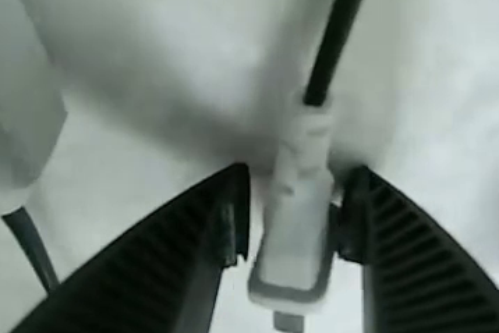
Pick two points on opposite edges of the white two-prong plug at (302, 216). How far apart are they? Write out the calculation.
Physical span ≈ 1.2 cm
Opposite edges: (265, 208), (329, 222)
Span in the image = √((329 - 265)² + (222 - 208)²) = 66 px
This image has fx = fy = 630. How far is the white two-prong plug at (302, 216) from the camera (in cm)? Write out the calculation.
Depth = focal length × physical span / span in the image = 630 × 1.2 / 66 = 11.5 cm
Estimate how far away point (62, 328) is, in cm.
8.7
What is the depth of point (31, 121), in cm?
9.7
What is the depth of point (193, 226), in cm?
10.8
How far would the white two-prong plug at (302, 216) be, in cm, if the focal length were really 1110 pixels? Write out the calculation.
Depth = focal length × physical span / span in the image = 1110 × 1.2 / 66 = 20.2 cm
